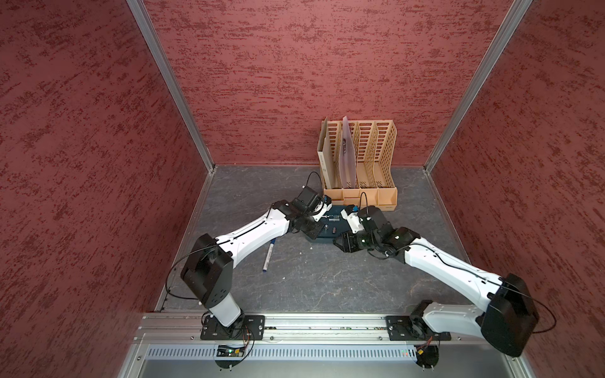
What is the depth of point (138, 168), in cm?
74.6
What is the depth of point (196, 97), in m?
0.97
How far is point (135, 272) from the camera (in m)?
0.73
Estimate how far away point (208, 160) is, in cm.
121.7
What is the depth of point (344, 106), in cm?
99.2
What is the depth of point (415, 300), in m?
0.82
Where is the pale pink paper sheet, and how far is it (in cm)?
(347, 154), 117.1 cm
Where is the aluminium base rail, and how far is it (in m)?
(278, 327), 0.764 m
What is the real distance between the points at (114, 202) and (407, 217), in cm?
107.3
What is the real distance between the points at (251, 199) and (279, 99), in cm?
48.2
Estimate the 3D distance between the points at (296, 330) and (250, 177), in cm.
72.5
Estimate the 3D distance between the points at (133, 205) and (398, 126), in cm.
109.3
